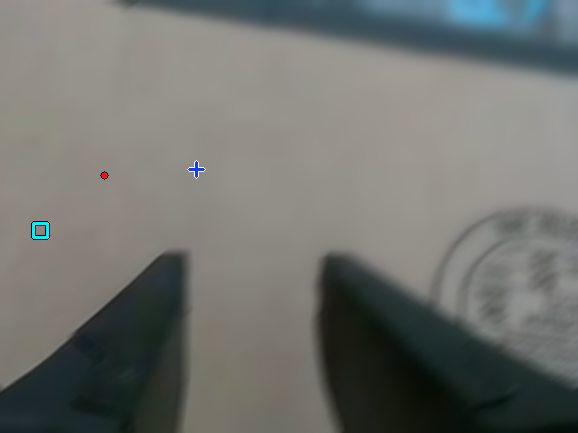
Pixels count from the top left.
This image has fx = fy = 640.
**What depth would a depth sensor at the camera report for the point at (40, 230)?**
about 22.8 cm

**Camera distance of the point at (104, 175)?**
about 23.5 cm

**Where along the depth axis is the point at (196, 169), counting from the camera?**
about 24.0 cm

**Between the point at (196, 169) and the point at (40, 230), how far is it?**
about 6.3 cm

